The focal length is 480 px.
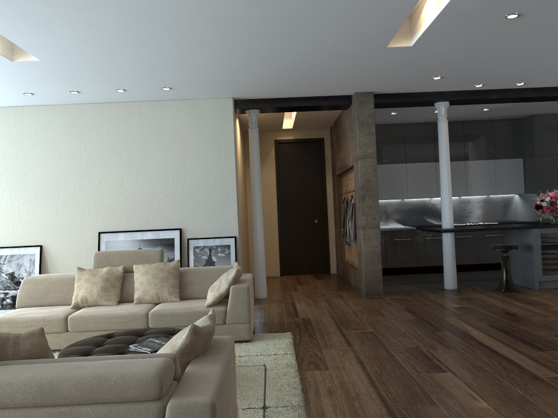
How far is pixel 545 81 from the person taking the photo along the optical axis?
271 inches

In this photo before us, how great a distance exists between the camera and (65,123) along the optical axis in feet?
22.8

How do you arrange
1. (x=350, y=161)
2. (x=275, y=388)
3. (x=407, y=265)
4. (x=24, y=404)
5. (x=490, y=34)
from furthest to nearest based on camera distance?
(x=407, y=265)
(x=350, y=161)
(x=490, y=34)
(x=275, y=388)
(x=24, y=404)

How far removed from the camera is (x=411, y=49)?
5.25m

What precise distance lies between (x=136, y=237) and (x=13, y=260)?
1.76m

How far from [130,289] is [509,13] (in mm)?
4649

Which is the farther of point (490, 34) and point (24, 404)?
point (490, 34)

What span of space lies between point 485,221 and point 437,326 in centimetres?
533

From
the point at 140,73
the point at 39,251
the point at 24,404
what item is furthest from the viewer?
the point at 39,251

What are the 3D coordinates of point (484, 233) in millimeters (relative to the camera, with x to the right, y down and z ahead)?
(3956, 478, 9317)

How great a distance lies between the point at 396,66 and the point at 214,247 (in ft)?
11.3

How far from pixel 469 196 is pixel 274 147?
4.20 meters

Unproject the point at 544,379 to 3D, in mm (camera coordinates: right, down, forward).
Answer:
(1912, 1228, 3485)

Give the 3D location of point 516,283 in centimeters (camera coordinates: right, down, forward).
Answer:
(375, 118, 763)

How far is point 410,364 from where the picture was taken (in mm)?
3946

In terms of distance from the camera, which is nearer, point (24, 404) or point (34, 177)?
point (24, 404)

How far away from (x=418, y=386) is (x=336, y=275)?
20.3 ft

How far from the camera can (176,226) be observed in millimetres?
6953

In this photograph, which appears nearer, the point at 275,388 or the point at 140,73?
the point at 275,388

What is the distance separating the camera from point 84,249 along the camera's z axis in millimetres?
6928

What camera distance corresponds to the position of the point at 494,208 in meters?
10.1

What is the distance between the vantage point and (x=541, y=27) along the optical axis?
475 centimetres

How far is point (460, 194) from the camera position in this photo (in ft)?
31.9
